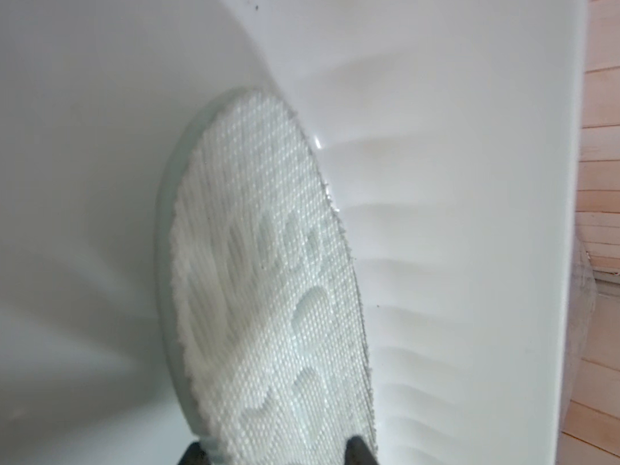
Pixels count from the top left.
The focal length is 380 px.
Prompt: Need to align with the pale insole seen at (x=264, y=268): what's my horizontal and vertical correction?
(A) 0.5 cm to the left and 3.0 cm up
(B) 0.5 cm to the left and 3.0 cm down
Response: A

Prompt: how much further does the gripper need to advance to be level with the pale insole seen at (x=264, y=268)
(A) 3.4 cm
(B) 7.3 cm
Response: A

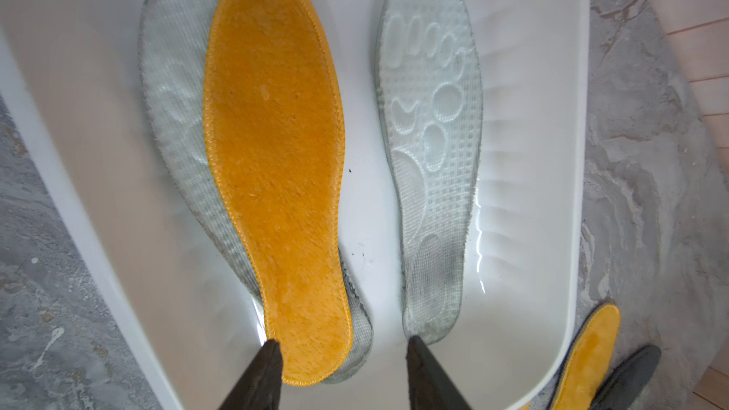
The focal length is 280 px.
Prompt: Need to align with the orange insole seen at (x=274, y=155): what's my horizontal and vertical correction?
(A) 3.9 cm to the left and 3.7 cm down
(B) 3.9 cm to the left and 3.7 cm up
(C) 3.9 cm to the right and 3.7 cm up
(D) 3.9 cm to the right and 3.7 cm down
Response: B

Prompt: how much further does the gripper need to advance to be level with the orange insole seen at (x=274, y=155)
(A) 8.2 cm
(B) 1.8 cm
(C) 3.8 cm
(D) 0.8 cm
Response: A

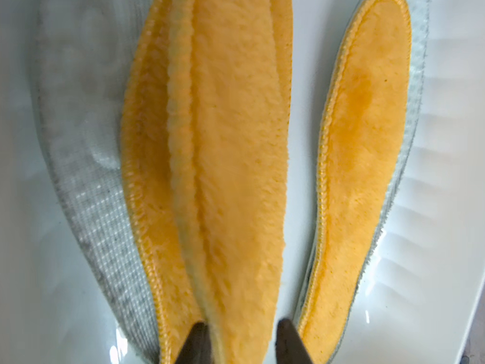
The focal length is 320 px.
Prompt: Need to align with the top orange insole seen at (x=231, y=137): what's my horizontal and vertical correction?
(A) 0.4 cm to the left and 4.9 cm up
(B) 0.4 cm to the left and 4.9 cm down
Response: A

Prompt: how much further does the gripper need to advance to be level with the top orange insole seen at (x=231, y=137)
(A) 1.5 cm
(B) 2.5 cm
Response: B

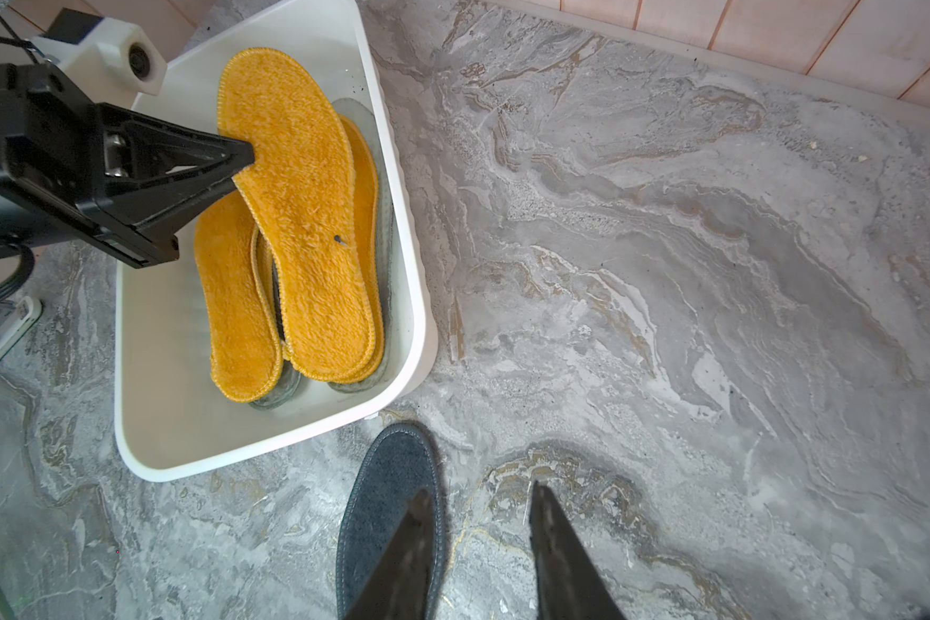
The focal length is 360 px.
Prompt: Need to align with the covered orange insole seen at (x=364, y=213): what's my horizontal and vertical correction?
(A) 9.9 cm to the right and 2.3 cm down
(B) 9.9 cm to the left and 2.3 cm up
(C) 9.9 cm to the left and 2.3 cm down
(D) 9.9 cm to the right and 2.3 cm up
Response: B

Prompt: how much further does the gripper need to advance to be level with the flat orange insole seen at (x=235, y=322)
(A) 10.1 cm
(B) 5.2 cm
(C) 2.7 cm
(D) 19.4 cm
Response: D

